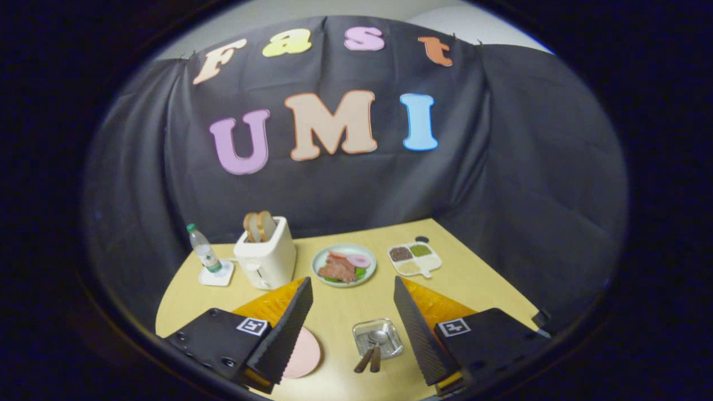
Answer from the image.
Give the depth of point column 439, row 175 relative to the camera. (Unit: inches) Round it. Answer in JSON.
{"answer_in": 33}
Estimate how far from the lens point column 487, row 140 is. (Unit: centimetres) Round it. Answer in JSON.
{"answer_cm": 81}
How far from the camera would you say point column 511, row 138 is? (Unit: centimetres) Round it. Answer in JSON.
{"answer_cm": 66}
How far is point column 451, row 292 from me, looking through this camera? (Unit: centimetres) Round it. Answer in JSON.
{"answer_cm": 42}
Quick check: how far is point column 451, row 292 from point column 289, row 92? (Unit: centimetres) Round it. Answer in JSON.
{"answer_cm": 103}
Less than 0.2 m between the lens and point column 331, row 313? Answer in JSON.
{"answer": false}
